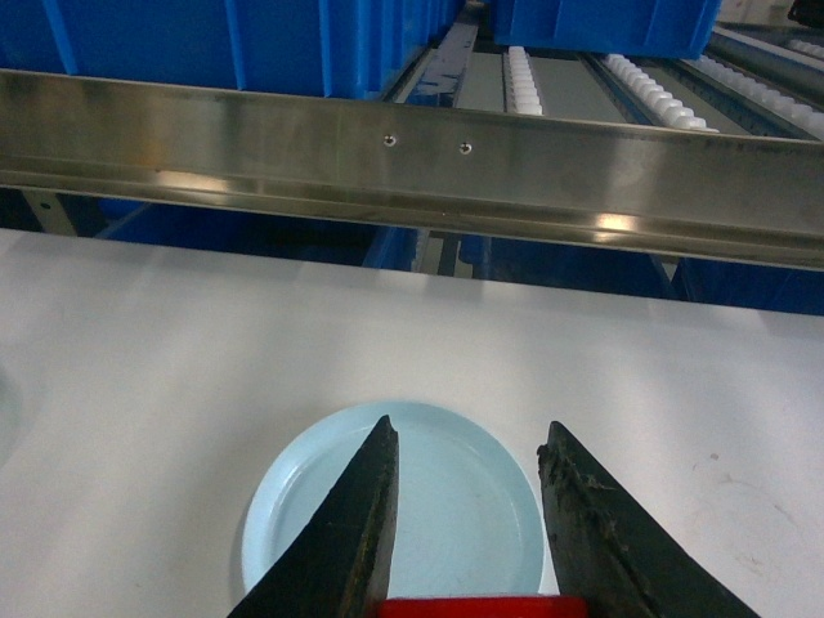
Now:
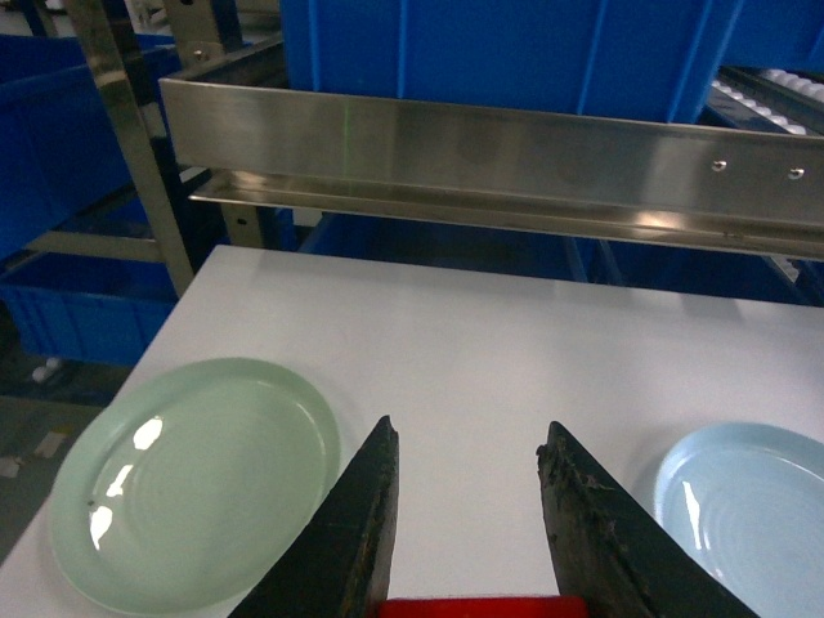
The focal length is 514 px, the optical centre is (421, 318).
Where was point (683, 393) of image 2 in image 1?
[379, 372]
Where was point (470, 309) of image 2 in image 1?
[205, 290]
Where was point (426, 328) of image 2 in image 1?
[151, 308]
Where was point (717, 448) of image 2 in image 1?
hidden
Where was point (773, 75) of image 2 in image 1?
[610, 61]
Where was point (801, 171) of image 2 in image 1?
[469, 147]
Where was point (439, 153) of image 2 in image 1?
[124, 132]
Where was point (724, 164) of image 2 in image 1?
[394, 139]
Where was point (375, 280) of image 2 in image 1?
[124, 261]
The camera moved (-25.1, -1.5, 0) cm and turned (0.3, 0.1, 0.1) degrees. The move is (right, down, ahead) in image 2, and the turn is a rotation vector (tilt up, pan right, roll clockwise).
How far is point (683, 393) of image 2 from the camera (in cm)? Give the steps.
Same point in image 1: (379, 372)
Lens distortion: small
Without the rotation = (379, 372) rotated by (-0.3, -0.1, -0.1) degrees = (378, 375)
Parallax in x = 378 − 683 = -305 px
Pixels from centre = 378 − 421 = -43 px
Depth = (focal length × move right − pixels from centre × move ahead) ÷ parallax = (514 × (-25.1) − (-43) × 0) ÷ (-305) = (-12901.4 − 0) ÷ (-305) = -12901.4 ÷ (-305) = 42.3 cm
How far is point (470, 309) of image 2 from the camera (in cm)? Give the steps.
Same point in image 1: (205, 290)
Lens distortion: small
Without the rotation = (205, 290) rotated by (-0.3, -0.1, -0.1) degrees = (204, 293)
Parallax in x = 204 − 470 = -266 px
Pixels from centre = 204 − 421 = -217 px
Depth = (focal length × move right − pixels from centre × move ahead) ÷ parallax = (514 × (-25.1) − (-217) × 0) ÷ (-266) = (-12901.4 − 0) ÷ (-266) = -12901.4 ÷ (-266) = 48.5 cm
